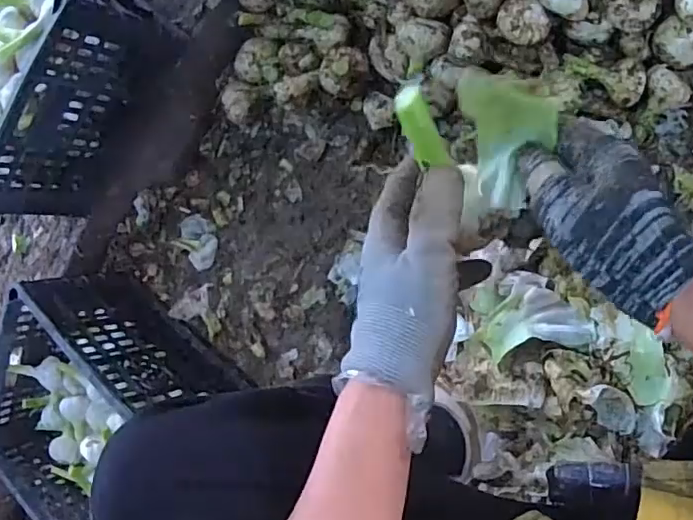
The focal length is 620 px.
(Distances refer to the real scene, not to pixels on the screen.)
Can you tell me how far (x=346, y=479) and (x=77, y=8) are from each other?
62.1 centimetres

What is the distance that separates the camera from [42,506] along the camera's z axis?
0.802 m

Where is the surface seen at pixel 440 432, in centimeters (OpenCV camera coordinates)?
(8.7, 16.2, 56.0)

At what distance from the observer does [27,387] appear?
0.902 m

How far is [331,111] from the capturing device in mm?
805

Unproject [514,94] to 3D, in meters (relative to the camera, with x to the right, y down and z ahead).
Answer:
(0.083, -0.088, 0.307)

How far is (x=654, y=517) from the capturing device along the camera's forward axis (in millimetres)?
291

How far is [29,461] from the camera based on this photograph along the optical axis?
87.6 cm

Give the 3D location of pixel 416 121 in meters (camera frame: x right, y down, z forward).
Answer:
(0.036, -0.078, 0.337)

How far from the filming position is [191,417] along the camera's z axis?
34.1cm

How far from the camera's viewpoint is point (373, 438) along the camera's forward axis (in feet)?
0.996

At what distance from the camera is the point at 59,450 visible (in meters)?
0.848

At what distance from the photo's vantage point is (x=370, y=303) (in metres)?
0.327
